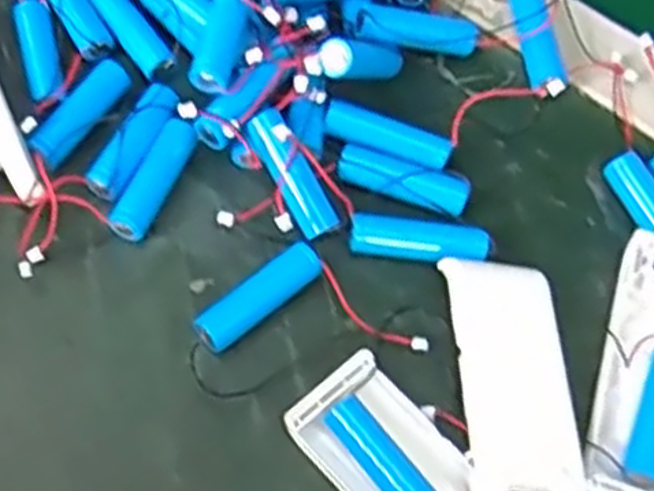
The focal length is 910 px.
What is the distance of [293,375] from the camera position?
322 mm

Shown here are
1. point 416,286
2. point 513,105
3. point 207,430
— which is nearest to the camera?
point 207,430

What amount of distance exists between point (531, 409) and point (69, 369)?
16.1cm

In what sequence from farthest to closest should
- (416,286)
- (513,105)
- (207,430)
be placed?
(513,105) → (416,286) → (207,430)

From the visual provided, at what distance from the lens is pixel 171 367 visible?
32.1 centimetres

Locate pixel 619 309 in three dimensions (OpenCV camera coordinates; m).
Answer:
(0.107, 0.024, 0.346)

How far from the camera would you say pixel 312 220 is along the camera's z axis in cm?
34.0

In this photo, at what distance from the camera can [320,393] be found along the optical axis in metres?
0.309

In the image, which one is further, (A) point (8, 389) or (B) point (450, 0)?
(B) point (450, 0)

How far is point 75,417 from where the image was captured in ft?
1.016

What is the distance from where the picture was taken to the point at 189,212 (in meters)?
0.347

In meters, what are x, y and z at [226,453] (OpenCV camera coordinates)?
(-0.034, 0.071, 0.308)

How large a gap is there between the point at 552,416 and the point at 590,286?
62mm

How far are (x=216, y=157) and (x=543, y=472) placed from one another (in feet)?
0.548

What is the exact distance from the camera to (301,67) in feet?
1.136

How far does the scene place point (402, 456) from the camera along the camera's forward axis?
12.01 inches

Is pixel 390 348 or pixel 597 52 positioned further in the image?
pixel 597 52

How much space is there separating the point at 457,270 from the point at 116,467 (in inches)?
5.45

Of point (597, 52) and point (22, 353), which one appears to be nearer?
point (22, 353)

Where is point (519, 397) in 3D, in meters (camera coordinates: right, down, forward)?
(0.065, 0.052, 0.313)

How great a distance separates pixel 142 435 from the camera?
1.014 ft

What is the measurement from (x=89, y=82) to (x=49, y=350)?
10.8 cm

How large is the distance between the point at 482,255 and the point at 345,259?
0.051 m
